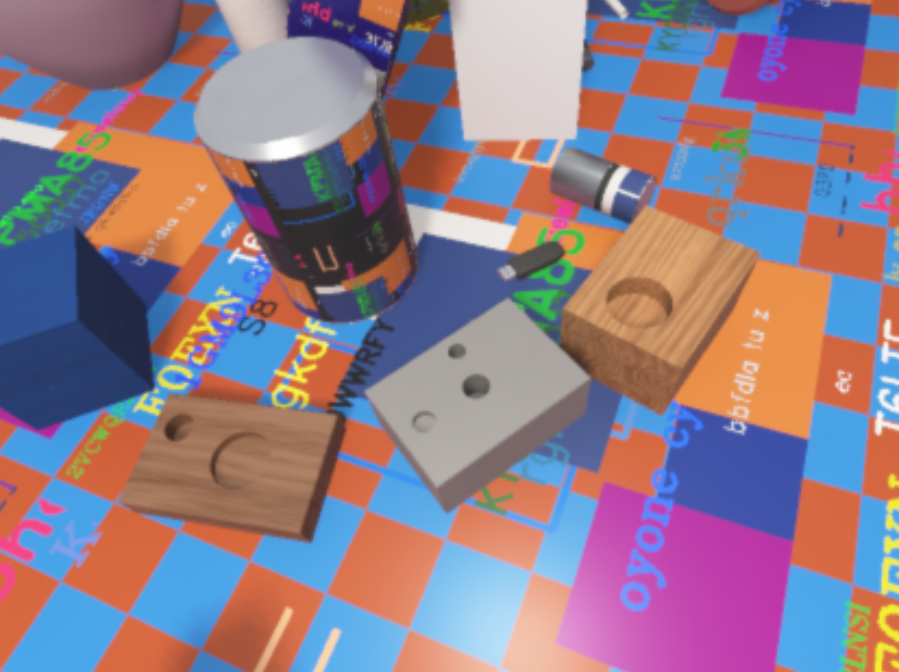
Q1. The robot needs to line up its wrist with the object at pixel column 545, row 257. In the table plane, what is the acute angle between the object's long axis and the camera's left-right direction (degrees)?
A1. 26 degrees.

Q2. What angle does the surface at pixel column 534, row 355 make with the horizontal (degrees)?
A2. 0 degrees.

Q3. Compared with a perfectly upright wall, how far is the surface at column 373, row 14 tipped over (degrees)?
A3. 0 degrees.

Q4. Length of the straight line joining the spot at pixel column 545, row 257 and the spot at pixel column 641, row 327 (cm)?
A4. 7.7 centimeters.

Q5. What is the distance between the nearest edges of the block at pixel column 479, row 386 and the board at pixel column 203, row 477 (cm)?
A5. 1.6 centimeters.

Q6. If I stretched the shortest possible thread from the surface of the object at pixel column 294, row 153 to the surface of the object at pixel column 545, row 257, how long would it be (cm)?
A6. 4.3 centimeters.

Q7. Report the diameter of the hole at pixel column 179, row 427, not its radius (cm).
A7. 1.4 centimeters.

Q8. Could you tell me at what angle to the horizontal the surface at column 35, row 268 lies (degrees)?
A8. 0 degrees.

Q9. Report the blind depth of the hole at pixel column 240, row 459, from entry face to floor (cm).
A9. 0.5 centimeters.

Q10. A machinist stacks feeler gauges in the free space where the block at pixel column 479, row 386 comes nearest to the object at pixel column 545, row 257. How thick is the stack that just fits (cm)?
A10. 3.4 centimeters.

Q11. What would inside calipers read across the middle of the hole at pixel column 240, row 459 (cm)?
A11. 2.7 centimeters.

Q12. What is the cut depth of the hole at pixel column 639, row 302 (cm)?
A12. 1.1 centimeters.

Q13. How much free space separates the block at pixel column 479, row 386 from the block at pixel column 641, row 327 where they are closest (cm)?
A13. 1.0 centimeters.

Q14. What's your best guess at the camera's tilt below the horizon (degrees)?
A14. 54 degrees.

